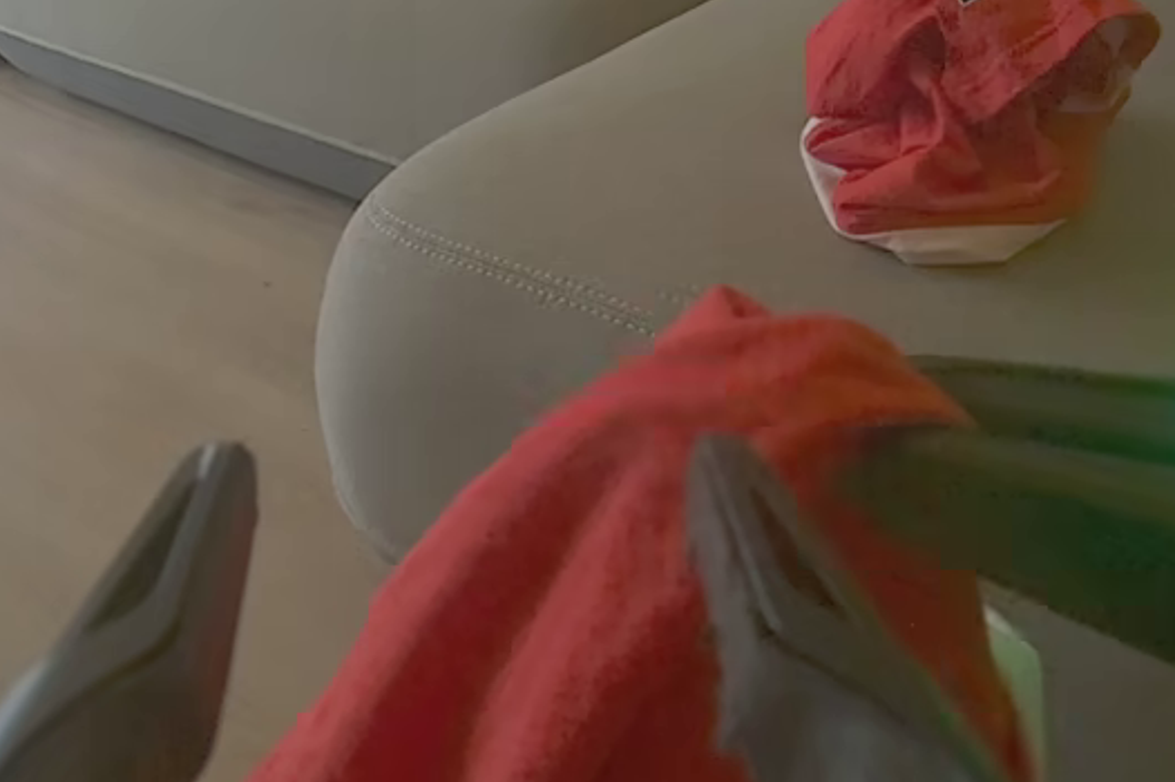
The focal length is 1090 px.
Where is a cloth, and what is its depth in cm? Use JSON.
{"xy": [984, 52], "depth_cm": 45.5}
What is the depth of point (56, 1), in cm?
142.0
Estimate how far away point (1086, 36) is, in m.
0.428
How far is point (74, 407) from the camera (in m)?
1.016
